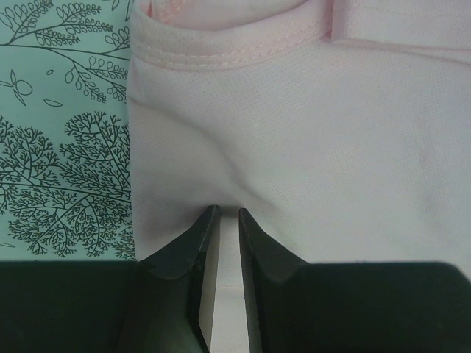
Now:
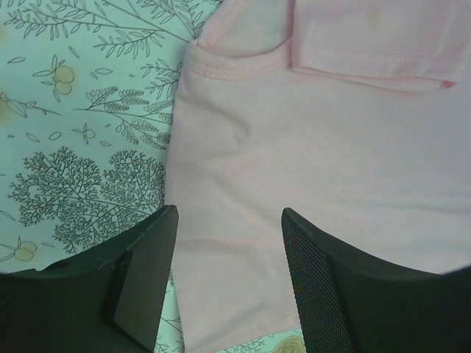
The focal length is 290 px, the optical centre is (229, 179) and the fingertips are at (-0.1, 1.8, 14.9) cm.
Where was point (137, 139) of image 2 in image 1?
[103, 93]
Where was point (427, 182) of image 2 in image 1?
out of view
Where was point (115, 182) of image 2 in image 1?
[81, 161]
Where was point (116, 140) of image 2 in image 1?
[69, 97]
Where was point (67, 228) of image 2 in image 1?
[25, 224]
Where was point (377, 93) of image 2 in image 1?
out of view
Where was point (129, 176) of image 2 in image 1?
[100, 153]
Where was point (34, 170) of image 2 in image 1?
out of view
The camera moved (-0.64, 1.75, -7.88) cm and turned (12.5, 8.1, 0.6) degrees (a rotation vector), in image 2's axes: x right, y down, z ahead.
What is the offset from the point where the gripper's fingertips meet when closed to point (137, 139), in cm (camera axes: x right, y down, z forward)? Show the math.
In image 1: (103, 93)
Lens distortion: small
Corrected for the turn = (103, 93) rotated by (-12.5, -8.1, -0.6) degrees = (56, 156)
Parallax in x = 56 − 137 = -81 px
Pixels from centre = 56 − 229 = -173 px
Depth = (focal length × move right − pixels from centre × move ahead) / parallax = (290 × (-0.64) − (-173) × (-7.88)) / (-81) = (-185.6 − 1363.24) / (-81) = -1548.84 / (-81) = 19.1 cm
Right of the camera = (x − centre x) × depth / focal length = (137 − 229) × 19.1 / 290 = -6.1 cm
Down from the camera = (y − centre y) × depth / focal length = (139 − 179) × 19.1 / 290 = -2.6 cm
From the fingertips = (right, down, depth) − fingertips = (-6.1, -2.6, 19.1) − (-0.1, 1.8, 14.9) = (-6.0, -4.4, 4.2) cm
Between the fingers? no
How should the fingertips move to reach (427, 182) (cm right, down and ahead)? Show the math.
In image 1: out of view, so can't triangulate
Estimated depth ≈ 27.9 cm
Right of the camera ≈ 19.4 cm
Down from the camera ≈ 0.3 cm
From the fingertips = (right, down, depth) − fingertips = (19.4, 0.3, 27.9) − (-0.1, 1.8, 14.9) = (19.5, -1.5, 13.0) cm
Between the fingers? no
